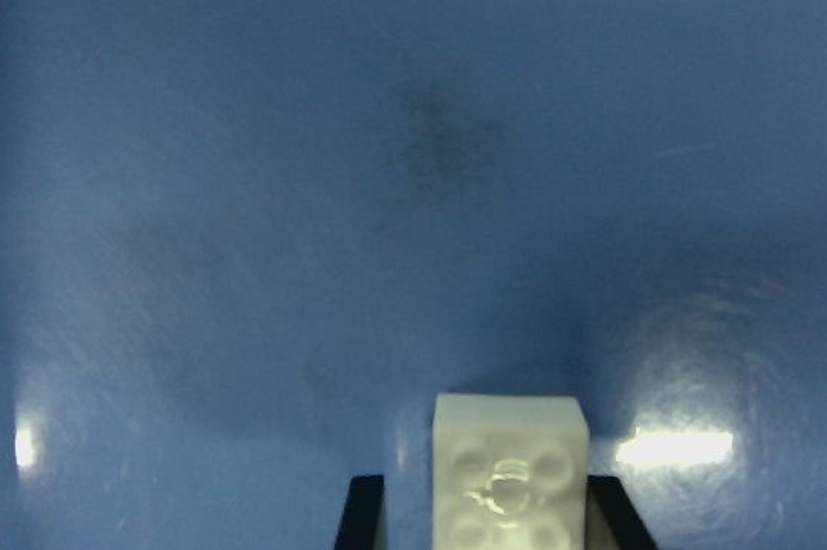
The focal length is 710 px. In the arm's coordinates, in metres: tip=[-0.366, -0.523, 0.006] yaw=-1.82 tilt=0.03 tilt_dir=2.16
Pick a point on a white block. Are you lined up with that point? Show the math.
White block: at (506, 500)
Going straight down, the gripper lands at: (491, 509)
Gap right in the picture: about 0.003 m
Gap up in the picture: about 0.009 m
Picture right, in the arm's axes = (cos(yaw), sin(yaw)) = (cos(-1.82), sin(-1.82)) = (-0.247, -0.969)
Picture up, in the arm's axes = (-sin(yaw), cos(yaw)) = (0.969, -0.247)
Move = gap right * picture right + gap up * picture up = 0.003 * (-0.247, -0.969) + 0.009 * (0.969, -0.247) = (0.008, -0.005) m
New position = tip + move = (-0.366, -0.523) + (0.008, -0.005) = (-0.358, -0.528) m
Distance to move = sqrt(0.008^2 + (-0.005)^2) = 0.009 m
Lined up (within 0.02 m)? 0.009 < 0.02, so yes
